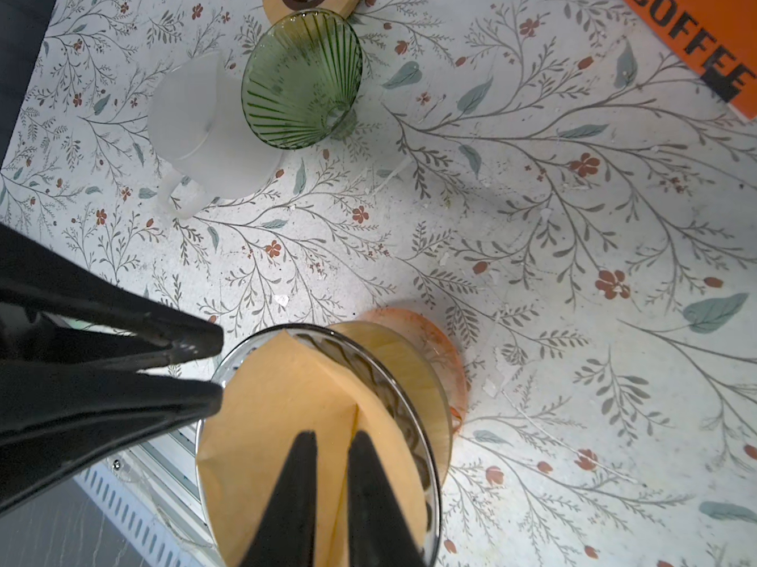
the frosted cup distance from fingertips (cm):
25.0
